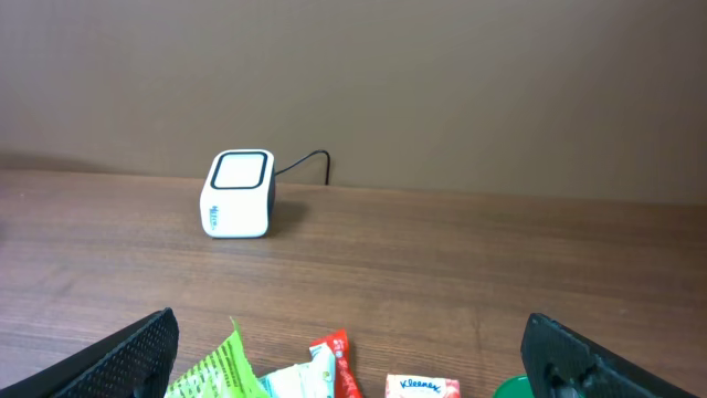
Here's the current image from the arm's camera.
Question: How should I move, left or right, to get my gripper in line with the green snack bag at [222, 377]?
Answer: left

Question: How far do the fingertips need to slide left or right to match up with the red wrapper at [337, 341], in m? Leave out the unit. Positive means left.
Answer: 0.012

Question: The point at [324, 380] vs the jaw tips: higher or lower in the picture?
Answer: lower

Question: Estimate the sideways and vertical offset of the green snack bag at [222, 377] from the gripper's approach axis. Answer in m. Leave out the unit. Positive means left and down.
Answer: (0.090, 0.147)

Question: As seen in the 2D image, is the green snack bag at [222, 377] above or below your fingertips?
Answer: below

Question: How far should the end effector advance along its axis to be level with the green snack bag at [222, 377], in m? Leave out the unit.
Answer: 0.103

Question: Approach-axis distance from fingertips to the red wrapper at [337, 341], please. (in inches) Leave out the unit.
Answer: 6.4

